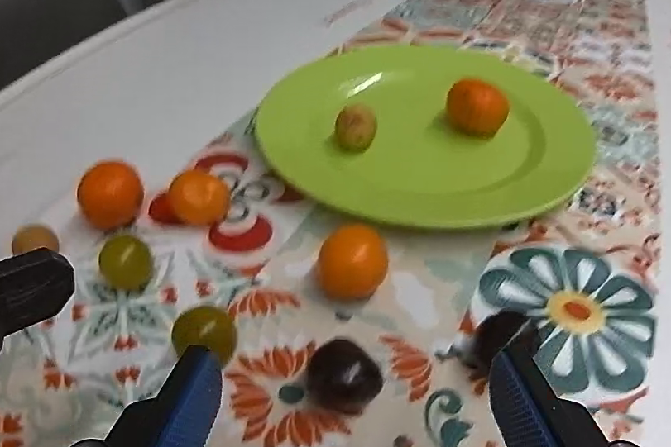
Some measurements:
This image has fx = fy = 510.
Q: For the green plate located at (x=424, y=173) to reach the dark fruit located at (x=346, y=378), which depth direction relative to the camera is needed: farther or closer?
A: closer
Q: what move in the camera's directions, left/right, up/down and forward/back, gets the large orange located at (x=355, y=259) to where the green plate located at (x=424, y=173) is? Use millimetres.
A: right 40mm, up 44mm and forward 77mm
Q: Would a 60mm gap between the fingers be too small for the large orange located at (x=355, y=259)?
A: no
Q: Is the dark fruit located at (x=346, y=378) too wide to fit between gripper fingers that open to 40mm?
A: no
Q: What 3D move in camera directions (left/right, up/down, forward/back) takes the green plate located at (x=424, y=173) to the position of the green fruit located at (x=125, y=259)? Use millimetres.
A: left 150mm, down 46mm and back 71mm
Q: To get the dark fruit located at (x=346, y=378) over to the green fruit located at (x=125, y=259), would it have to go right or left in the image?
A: left
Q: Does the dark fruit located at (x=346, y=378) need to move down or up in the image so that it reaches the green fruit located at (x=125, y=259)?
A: up
